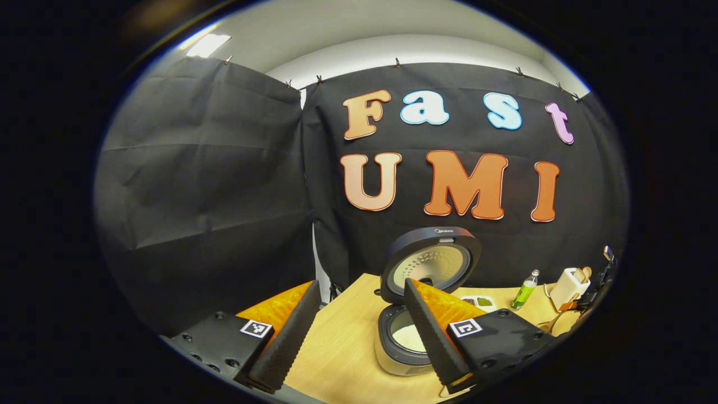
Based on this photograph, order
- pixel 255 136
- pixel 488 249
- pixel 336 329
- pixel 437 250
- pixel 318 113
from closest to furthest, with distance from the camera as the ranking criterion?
pixel 437 250 → pixel 336 329 → pixel 488 249 → pixel 255 136 → pixel 318 113

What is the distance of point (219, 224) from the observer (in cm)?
56.9

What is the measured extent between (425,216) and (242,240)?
83.5 centimetres

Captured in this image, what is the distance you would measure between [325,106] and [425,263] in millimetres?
1095

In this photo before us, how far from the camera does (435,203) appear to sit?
74.0 centimetres

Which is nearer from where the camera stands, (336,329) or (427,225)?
(336,329)

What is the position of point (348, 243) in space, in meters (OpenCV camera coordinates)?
(-0.074, 0.278, 1.118)

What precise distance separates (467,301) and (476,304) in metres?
0.05

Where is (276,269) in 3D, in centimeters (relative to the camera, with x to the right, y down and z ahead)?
(-44.0, 38.7, 82.6)

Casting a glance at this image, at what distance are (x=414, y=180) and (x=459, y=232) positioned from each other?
0.50 m

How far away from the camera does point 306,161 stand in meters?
1.06

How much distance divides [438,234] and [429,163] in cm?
53.1

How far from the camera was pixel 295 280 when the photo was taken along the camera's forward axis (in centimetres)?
94.8

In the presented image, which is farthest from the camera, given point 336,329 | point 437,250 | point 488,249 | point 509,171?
point 488,249

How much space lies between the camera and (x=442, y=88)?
64.8cm

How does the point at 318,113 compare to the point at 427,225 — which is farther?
the point at 318,113

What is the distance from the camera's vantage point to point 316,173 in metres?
1.06

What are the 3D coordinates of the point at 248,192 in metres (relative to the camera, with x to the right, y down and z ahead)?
(-0.512, -0.066, 0.715)

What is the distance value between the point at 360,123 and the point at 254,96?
63.4 centimetres

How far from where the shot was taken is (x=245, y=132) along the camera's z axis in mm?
679

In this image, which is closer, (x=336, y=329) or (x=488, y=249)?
(x=336, y=329)

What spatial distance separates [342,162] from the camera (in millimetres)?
937

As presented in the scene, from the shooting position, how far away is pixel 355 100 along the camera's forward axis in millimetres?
861
